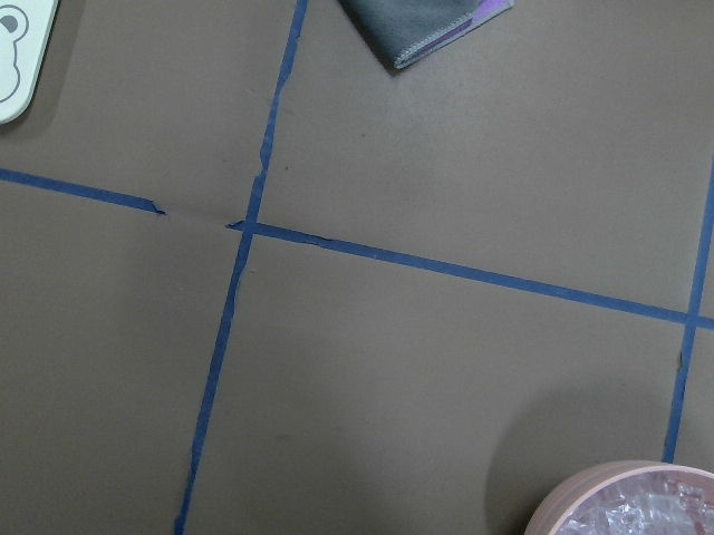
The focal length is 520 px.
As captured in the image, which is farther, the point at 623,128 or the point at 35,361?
the point at 623,128

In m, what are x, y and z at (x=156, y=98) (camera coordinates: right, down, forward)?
(-0.178, -0.148, 0.455)

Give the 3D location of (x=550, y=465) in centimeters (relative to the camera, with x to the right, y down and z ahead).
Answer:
(16.6, 17.3, 44.6)

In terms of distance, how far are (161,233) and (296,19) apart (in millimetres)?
226

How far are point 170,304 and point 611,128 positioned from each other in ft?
1.391

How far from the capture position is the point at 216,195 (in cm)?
45.2

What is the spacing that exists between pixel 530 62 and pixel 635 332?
26.0cm

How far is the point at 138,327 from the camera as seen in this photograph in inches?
17.41

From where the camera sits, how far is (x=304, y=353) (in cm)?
44.6

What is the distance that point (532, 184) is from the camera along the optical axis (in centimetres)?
46.3

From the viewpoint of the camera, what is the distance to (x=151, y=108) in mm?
454

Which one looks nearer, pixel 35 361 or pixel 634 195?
pixel 35 361

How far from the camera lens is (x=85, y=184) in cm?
44.8

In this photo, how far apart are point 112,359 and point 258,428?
0.138 meters

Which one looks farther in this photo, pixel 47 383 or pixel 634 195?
pixel 634 195

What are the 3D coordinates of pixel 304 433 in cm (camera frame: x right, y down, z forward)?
(-4.6, 14.3, 44.1)

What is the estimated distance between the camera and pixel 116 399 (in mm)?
437

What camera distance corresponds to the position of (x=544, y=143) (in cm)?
46.5

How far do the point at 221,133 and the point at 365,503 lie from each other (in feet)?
1.129

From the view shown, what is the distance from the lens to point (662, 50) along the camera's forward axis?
475 mm

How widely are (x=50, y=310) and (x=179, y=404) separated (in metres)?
0.136
